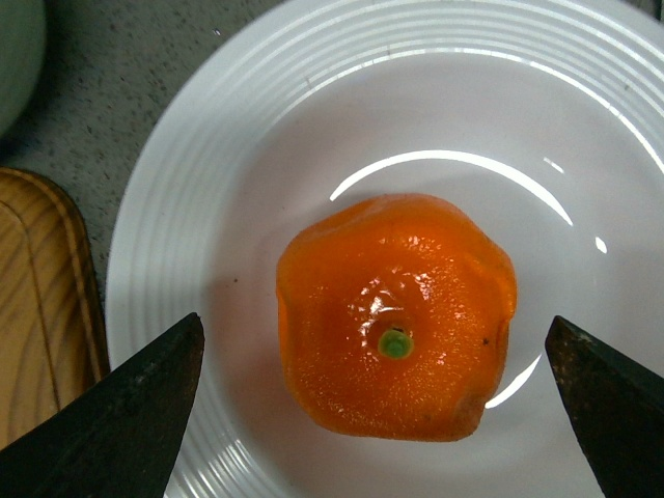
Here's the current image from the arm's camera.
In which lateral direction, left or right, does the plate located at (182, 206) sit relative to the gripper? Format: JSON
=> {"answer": "left"}
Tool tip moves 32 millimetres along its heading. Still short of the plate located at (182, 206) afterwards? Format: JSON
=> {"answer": true}
